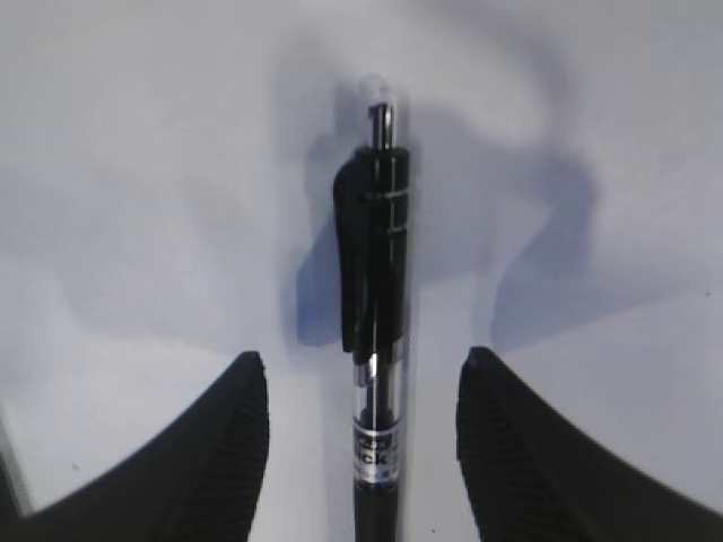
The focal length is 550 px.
How long would a straight line from the pen seen at (376, 339) to the spot at (418, 80) be (centimetres)?
5.6
does the pen seen at (376, 339) exceed 9.4 cm in distance from the camera
Yes.
How much farther into the scene does the spot at (447, 422) lie than the spot at (418, 80) (centimetres)?
3.0
Does the spot at (214, 66) lie farther from the camera than the spot at (330, 508)?
No.
distance camera the spot at (438, 99)
I need it in centimetres.
11.2
Give me the range from the camera to the spot at (689, 305). I need it in centimetres.
12.6
Estimate how far from the lens the spot at (529, 49) is. I need it in centimetres.
10.8
